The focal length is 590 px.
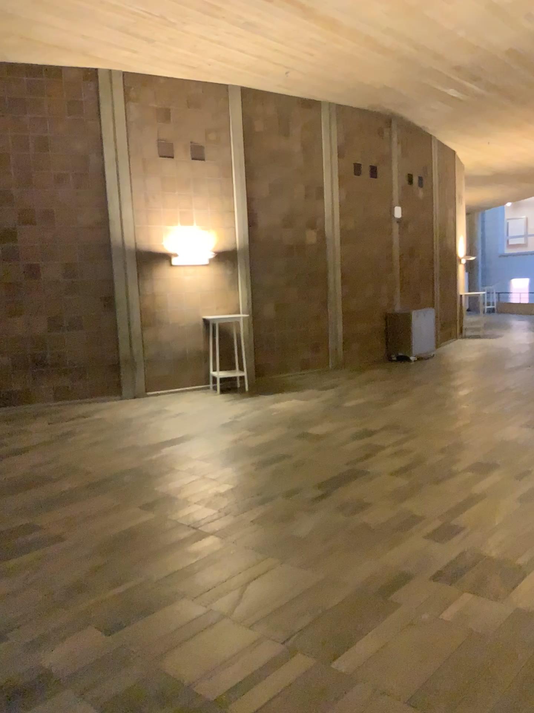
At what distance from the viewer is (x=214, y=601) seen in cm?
298

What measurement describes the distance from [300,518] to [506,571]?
1333 millimetres

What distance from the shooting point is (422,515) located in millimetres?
3939

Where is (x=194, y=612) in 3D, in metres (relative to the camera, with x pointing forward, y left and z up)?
(2.88, 0.35, -1.28)

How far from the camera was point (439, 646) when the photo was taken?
2.54 m

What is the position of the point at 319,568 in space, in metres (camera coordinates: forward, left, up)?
(3.28, -0.30, -1.21)

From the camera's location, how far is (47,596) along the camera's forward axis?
10.2 ft

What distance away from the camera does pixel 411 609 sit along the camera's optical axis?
9.28 ft

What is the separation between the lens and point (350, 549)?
3500 mm

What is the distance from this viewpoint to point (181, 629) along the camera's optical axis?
275 centimetres

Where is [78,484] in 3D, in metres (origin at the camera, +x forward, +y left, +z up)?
(4.90, 1.55, -1.12)

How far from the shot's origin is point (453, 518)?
12.7ft

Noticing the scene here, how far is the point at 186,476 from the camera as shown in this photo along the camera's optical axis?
196 inches

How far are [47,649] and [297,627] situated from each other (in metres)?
1.12
